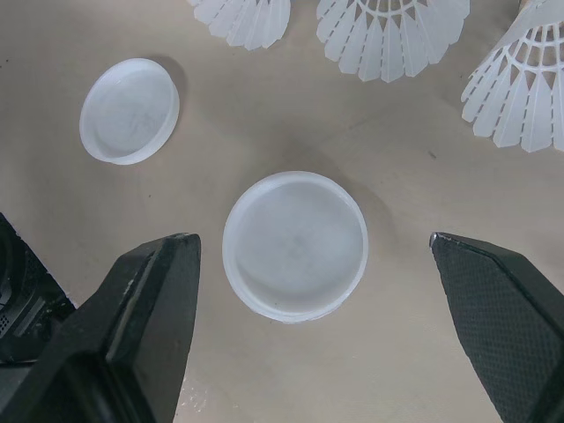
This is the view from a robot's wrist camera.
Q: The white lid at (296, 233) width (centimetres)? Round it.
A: 6cm
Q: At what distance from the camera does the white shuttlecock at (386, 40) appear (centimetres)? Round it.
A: 16cm
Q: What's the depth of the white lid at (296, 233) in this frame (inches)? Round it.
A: 6in
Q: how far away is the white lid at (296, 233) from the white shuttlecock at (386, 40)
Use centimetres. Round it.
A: 10cm
